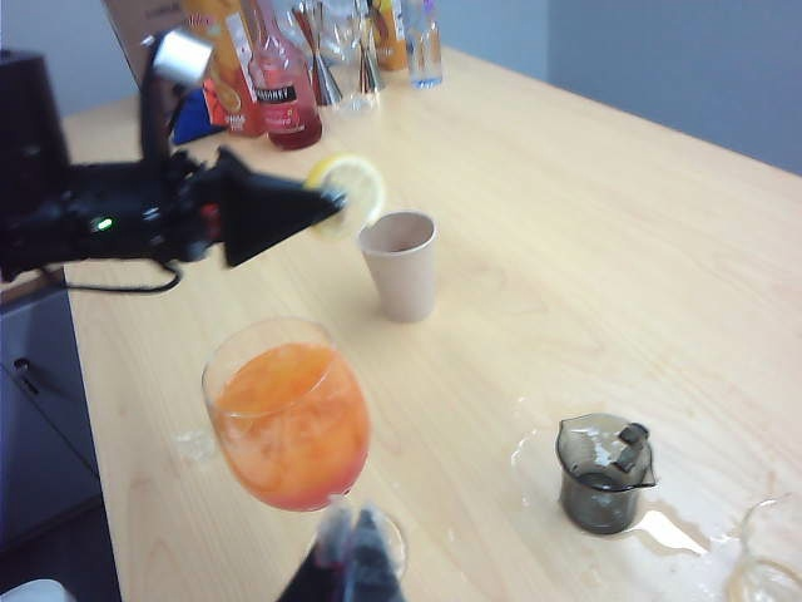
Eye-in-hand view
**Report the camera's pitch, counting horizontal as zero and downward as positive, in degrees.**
40°.

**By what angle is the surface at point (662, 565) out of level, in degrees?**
0°.

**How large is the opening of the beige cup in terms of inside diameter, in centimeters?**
6.7 centimeters.

